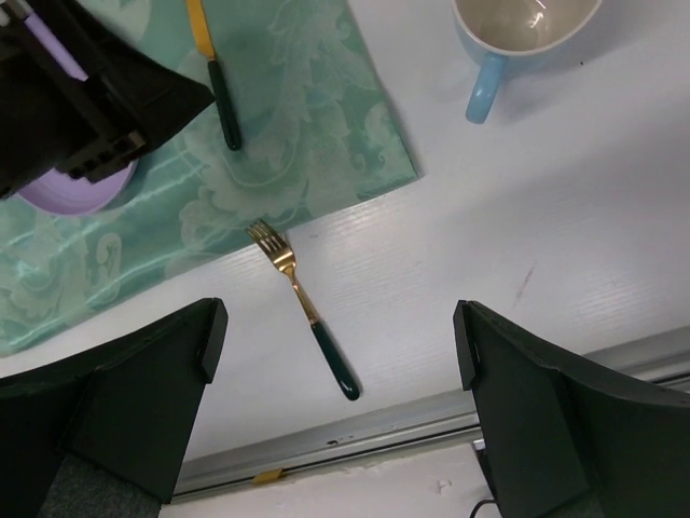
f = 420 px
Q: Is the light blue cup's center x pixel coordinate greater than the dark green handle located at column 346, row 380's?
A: Yes
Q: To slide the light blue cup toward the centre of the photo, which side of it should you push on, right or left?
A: Right
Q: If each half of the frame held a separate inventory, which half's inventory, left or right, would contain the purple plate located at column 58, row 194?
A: Left
